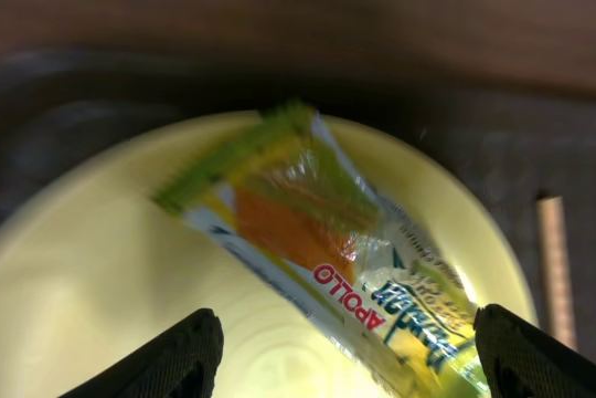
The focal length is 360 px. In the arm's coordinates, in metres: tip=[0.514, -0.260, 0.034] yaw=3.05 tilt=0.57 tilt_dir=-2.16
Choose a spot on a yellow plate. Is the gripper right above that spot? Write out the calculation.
Yellow plate: pixel (103, 271)
Where the gripper would land: (317, 301)
Error right in the image ≈ -0.066 m
Error up in the image ≈ 0.011 m
Image right, in the arm's axes = (cos(yaw), sin(yaw)) = (cos(3.05), sin(3.05)) = (-0.996, 0.091)
Image up, in the arm's axes = (-sin(yaw), cos(yaw)) = (-0.091, -0.996)
Move = error right × image right + error up × image up = -0.066 × (-0.996, 0.091) + 0.011 × (-0.091, -0.996) = (0.065, -0.017) m
Goal = tip + move = (0.514, -0.260) + (0.065, -0.017) = (0.579, -0.277) m
Length of the move = √(0.065² + (-0.017)²) = 0.067 m
Lined up (within 0.02 m)? 0.067 ≥ 0.02, so no
